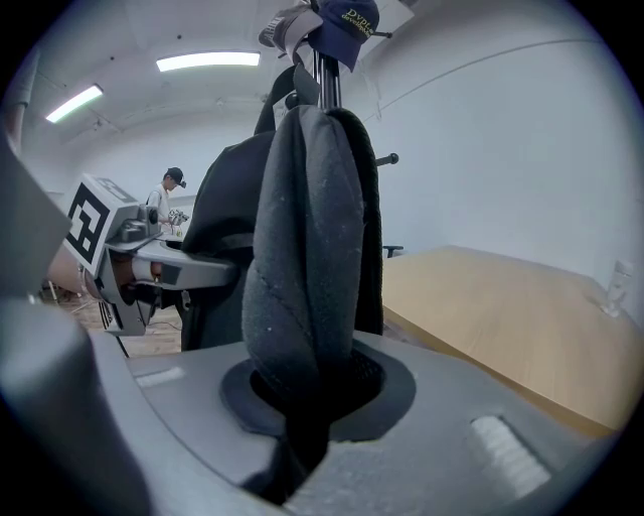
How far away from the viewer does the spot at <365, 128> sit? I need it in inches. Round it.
The camera is 57 in from the spot at <365, 128>.

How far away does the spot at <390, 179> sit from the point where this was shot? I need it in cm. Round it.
The depth is 131 cm.

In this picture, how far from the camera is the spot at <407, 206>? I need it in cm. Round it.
121 cm.

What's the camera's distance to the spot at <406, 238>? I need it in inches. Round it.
About 50 in from the camera.

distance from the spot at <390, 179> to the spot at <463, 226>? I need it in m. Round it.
I get 0.78 m.

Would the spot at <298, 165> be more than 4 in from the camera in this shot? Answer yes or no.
No.

